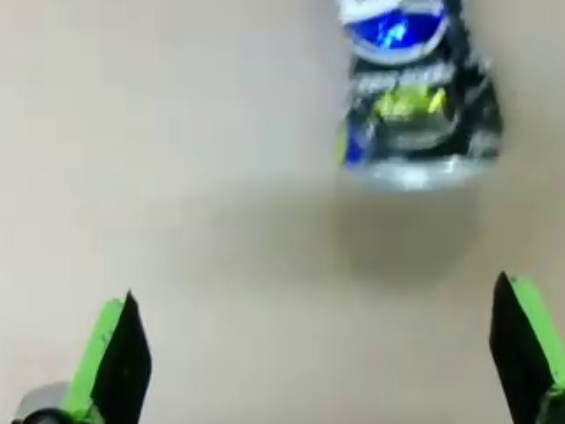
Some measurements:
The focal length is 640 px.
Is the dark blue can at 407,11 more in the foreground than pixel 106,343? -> No.
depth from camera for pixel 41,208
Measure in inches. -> 10.1in.
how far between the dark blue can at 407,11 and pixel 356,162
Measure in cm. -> 4.7cm.
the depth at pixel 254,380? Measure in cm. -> 25.7cm.
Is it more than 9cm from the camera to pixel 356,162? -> Yes.
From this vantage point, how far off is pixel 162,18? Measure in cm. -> 23.0cm.
